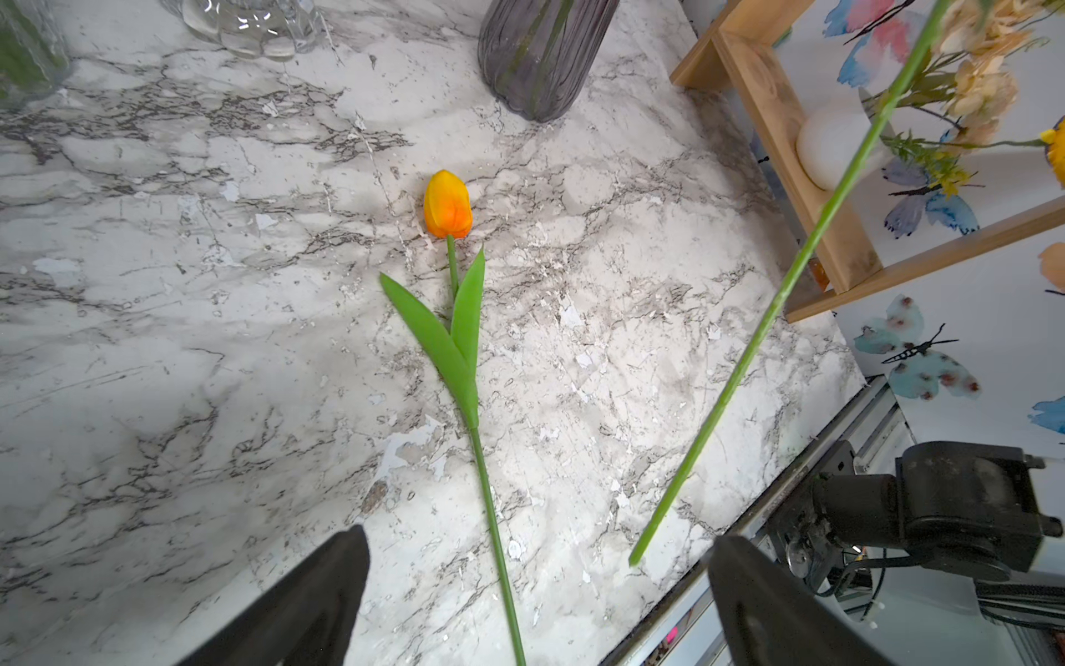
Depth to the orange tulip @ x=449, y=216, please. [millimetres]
255 mm
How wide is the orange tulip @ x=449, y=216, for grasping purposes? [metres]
0.031 m
